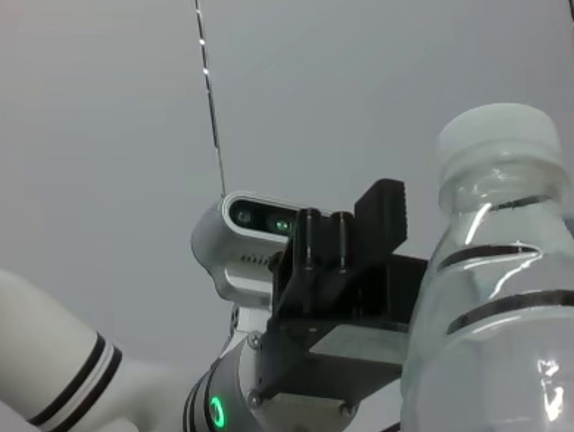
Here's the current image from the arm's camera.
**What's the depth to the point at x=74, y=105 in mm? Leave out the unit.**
861

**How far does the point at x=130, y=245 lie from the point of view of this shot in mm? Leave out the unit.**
868

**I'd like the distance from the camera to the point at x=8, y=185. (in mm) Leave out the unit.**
849

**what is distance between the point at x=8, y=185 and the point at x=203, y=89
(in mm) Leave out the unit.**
203

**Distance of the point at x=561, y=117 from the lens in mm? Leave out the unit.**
948

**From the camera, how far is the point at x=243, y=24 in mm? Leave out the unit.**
890

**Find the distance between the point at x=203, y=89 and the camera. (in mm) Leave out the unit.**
882

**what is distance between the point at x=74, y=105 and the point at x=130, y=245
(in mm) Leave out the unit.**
144

